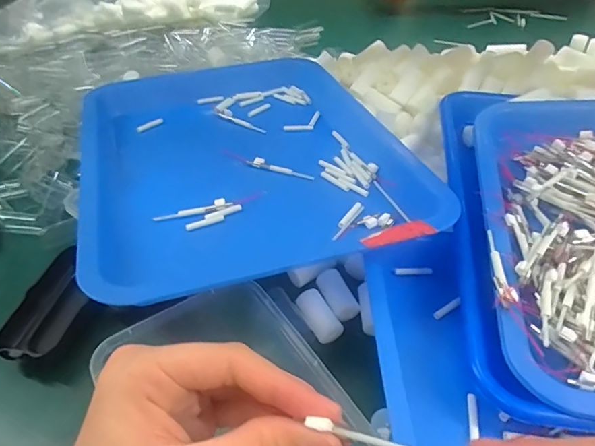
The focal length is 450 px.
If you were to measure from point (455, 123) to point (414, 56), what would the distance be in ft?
0.41

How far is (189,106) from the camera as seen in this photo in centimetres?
49.9

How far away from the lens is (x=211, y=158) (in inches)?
16.30

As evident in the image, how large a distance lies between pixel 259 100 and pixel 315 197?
0.19 meters

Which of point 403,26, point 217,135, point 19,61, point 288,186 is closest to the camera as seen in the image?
point 288,186

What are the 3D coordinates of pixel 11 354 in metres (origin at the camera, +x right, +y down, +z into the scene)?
(-0.204, 0.094, 0.310)

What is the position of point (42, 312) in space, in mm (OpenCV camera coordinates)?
(-212, 75, 361)

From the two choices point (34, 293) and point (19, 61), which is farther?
point (19, 61)

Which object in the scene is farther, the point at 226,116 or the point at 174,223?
the point at 226,116

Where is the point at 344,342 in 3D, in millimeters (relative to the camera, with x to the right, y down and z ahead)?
(35, 91, 345)

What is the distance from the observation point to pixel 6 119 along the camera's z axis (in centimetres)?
59.3

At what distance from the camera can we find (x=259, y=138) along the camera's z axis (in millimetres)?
451

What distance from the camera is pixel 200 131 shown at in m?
0.46

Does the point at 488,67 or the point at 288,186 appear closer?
the point at 288,186

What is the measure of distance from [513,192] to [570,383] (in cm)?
16.5

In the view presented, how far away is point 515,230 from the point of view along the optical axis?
32.3cm

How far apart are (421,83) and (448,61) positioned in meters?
0.04

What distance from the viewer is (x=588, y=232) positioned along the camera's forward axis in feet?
1.04

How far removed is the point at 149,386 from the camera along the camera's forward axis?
15.6 cm

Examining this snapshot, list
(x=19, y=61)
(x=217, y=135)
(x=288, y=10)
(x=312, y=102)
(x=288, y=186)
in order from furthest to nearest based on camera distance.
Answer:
(x=288, y=10), (x=19, y=61), (x=312, y=102), (x=217, y=135), (x=288, y=186)

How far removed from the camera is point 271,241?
332 mm

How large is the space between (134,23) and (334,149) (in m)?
0.57

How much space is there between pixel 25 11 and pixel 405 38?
2.593ft
